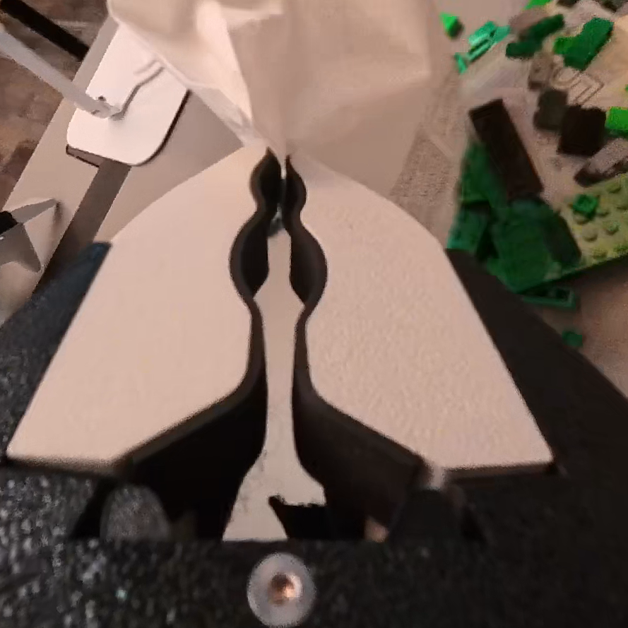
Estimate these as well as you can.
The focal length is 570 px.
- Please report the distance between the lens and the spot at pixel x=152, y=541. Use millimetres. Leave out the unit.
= 58
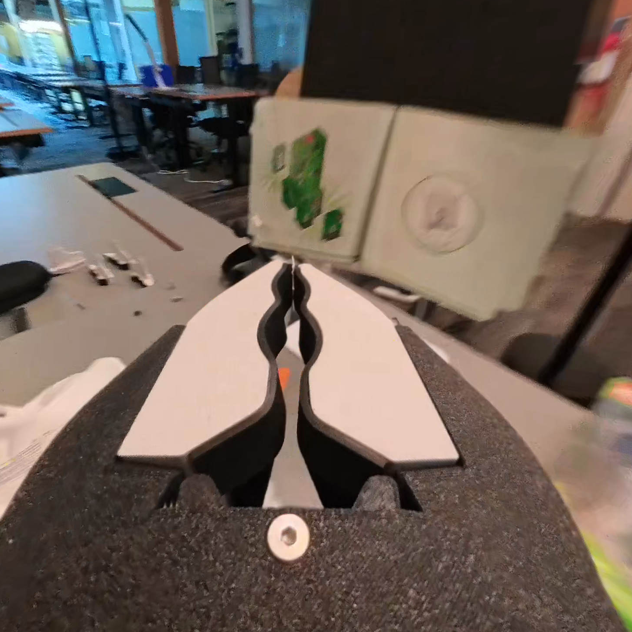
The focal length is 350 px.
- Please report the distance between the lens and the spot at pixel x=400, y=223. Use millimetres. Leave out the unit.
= 392
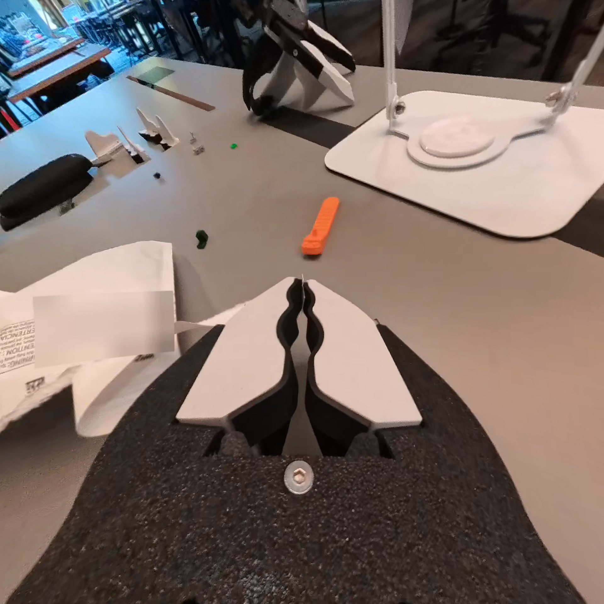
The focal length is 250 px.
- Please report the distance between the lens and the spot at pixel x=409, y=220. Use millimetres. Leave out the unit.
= 214
